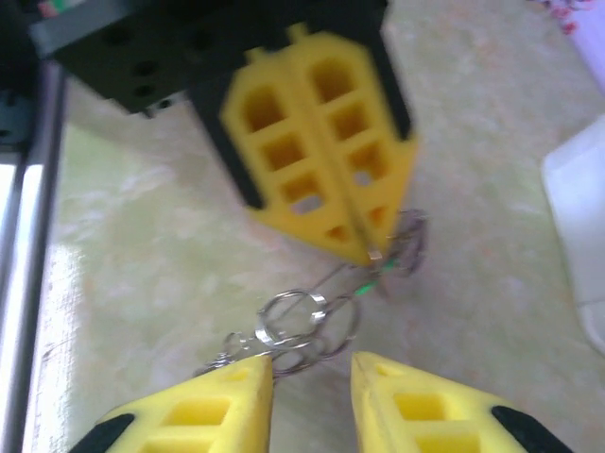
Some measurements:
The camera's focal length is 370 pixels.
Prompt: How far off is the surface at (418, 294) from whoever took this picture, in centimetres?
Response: It's roughly 32.5 centimetres from the lens.

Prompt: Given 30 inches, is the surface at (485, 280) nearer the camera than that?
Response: yes

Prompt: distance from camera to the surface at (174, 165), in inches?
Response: Looks like 12.5 inches.

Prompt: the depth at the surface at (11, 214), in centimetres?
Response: Roughly 26.8 centimetres from the viewpoint.

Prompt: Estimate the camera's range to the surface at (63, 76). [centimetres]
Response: Somewhere near 32.7 centimetres.

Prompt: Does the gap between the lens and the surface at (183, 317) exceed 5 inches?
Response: yes

